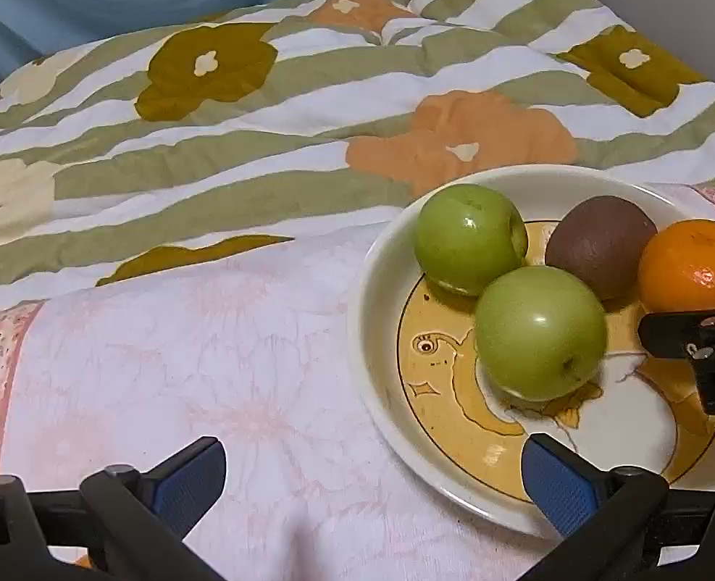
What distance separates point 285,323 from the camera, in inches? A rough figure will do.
11 inches.

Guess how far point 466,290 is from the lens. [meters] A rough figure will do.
0.25 meters.

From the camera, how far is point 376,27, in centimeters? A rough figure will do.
91 centimeters.

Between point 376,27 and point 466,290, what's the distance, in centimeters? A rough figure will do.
83 centimeters.

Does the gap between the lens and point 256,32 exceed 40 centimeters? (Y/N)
Y.

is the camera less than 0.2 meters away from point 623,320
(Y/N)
N.

